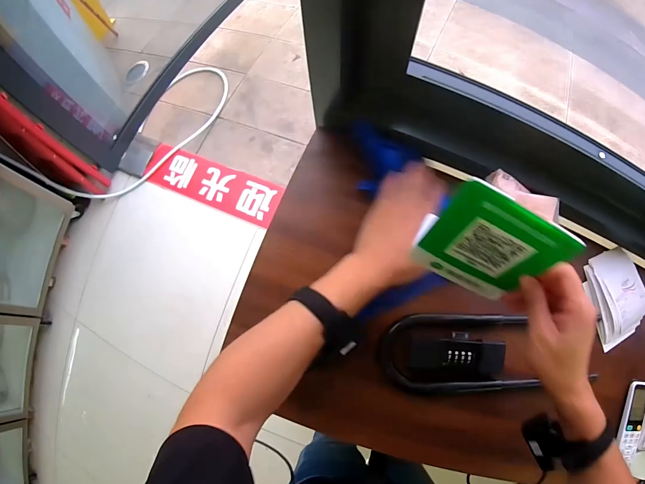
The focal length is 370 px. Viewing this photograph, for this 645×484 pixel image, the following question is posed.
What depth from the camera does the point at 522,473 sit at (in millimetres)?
362

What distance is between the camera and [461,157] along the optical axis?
463 millimetres

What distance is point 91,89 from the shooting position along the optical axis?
148.6 centimetres

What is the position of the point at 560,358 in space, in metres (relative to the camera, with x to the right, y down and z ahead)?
(0.207, 0.104, 0.259)

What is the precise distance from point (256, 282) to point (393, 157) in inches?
9.63

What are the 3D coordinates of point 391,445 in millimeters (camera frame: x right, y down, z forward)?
(78, 256, 401)

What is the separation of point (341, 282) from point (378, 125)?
226mm

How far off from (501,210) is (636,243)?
0.381 metres

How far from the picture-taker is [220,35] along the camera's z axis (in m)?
1.747

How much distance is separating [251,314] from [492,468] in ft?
1.245

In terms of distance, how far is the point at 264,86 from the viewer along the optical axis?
1.740m

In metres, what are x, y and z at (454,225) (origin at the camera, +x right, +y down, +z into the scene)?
(0.113, -0.015, 0.300)

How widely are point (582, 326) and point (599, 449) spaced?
0.134 metres

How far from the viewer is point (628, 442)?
13.91 inches

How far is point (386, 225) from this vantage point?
0.433 meters

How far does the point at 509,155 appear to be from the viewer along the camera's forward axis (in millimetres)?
445

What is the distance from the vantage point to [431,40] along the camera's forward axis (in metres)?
1.674

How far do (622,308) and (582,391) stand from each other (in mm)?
262
